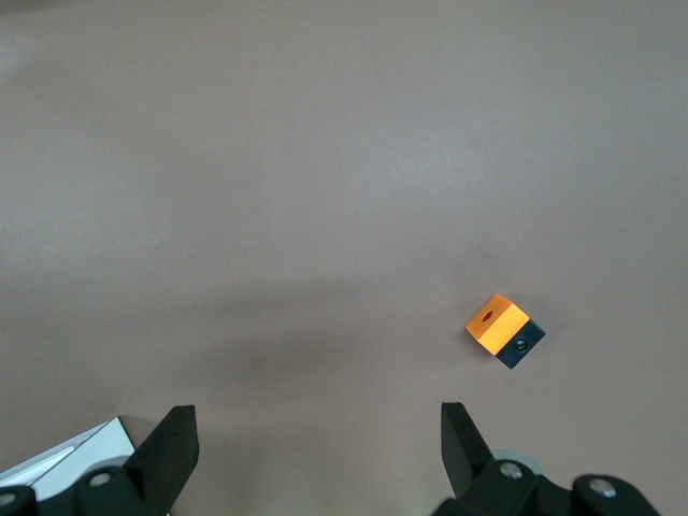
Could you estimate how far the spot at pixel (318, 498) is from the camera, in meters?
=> 0.692 meters
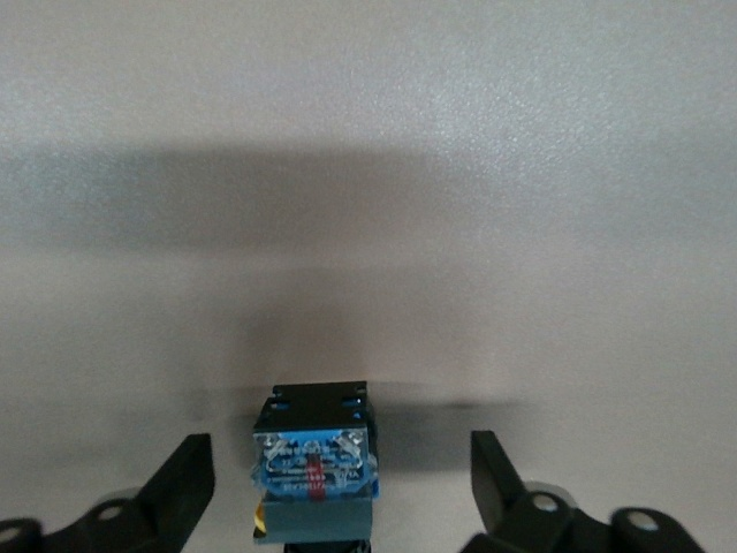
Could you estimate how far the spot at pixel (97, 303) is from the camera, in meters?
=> 0.142 meters
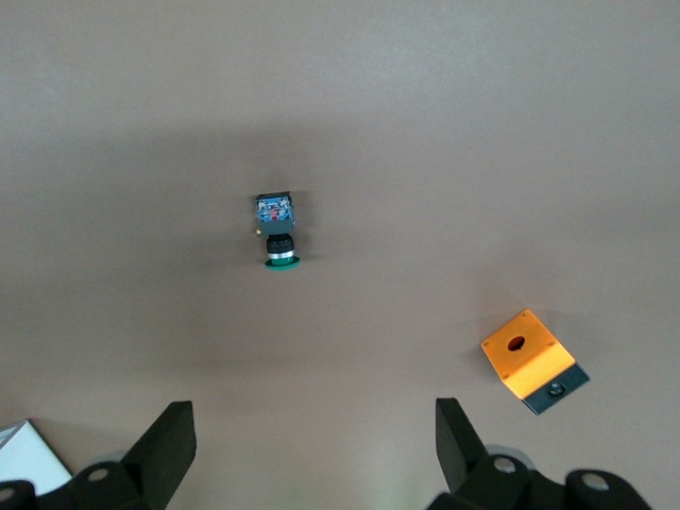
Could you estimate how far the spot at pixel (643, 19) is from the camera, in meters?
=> 0.377 meters
